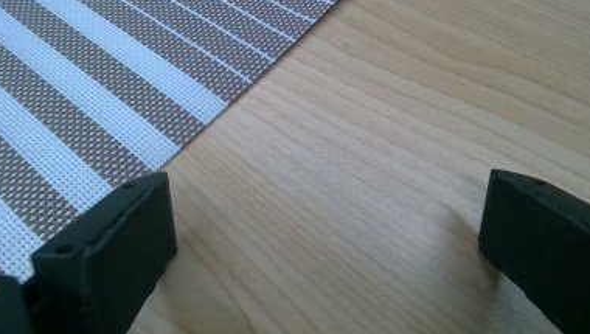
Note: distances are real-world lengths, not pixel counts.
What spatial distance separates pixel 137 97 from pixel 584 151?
0.162 m

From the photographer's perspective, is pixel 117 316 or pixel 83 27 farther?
pixel 83 27

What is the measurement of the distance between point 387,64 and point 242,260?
0.304 feet

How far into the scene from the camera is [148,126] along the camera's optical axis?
121mm

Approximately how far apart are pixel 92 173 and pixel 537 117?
15.9cm

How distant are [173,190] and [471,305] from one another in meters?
0.095

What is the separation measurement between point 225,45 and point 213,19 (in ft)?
0.058

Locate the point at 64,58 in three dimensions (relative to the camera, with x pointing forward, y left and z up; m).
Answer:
(0.136, 0.094, 0.044)

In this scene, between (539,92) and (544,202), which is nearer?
(544,202)

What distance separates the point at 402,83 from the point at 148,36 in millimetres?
107

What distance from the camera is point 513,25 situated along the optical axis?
0.472ft

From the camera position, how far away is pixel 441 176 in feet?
0.367

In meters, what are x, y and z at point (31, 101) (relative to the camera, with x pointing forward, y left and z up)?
(0.126, 0.099, 0.025)

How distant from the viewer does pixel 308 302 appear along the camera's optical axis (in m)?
0.095

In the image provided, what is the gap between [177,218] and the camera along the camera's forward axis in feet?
0.346

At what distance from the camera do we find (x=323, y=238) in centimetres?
10.3

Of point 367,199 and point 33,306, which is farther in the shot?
point 367,199

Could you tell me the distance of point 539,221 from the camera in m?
0.068

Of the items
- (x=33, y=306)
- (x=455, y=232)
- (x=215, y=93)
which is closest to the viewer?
(x=33, y=306)

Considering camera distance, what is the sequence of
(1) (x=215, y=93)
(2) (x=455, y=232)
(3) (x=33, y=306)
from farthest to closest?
1. (1) (x=215, y=93)
2. (2) (x=455, y=232)
3. (3) (x=33, y=306)

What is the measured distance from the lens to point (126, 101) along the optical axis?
126 mm

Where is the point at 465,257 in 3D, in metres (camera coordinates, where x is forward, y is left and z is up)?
(0.100, -0.050, -0.027)

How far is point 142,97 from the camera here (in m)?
0.127
